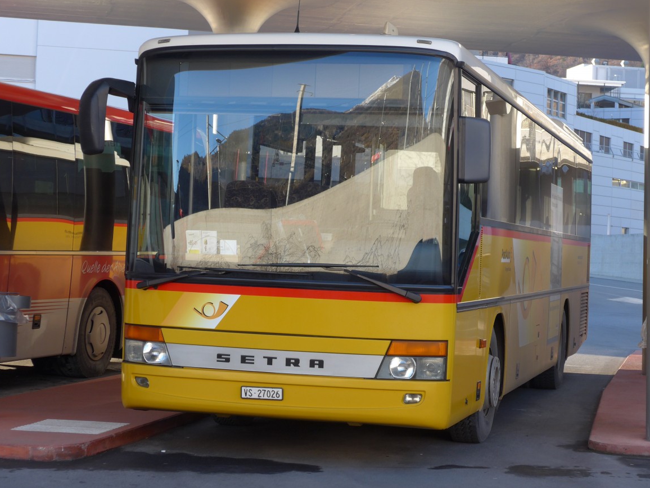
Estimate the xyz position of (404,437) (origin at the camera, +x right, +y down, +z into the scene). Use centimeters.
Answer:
(70, 170, 876)

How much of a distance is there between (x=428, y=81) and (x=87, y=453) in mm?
3686

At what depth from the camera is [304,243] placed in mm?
6820

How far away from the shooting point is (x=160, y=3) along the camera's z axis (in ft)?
53.8

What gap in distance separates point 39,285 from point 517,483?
603cm

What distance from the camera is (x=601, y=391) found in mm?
13073

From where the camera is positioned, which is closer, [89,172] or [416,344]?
[416,344]

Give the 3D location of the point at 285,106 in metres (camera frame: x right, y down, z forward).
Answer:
(-0.27, -0.96, 6.95)

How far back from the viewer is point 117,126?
499 inches

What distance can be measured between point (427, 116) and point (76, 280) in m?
6.10

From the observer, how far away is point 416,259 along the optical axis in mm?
6796

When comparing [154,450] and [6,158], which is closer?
[154,450]

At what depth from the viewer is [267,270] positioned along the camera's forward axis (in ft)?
22.5

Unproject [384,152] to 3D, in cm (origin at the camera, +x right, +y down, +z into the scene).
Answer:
(41, -63, 682)

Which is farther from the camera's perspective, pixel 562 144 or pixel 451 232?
pixel 562 144

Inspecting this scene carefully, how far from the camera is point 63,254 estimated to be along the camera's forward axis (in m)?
11.3

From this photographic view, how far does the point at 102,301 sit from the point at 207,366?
18.8 ft

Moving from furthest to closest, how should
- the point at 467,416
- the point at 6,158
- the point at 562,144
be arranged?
1. the point at 562,144
2. the point at 6,158
3. the point at 467,416

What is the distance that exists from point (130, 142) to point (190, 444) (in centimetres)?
579

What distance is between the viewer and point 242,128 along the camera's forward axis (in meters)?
6.97

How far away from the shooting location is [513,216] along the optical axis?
9210 millimetres

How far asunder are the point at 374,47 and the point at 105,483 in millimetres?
3476

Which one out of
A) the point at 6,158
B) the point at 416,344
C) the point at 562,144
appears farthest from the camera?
the point at 562,144
